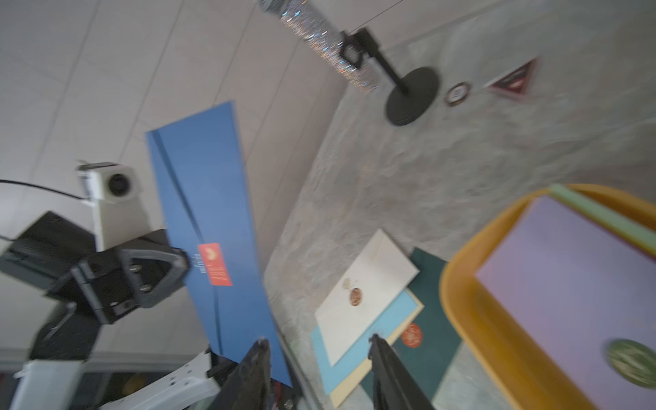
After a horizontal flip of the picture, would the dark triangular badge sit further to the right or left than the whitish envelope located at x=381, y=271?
Left.
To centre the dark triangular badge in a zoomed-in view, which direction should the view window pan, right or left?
Right.
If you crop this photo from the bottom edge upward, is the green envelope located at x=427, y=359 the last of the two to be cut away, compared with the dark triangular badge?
No.
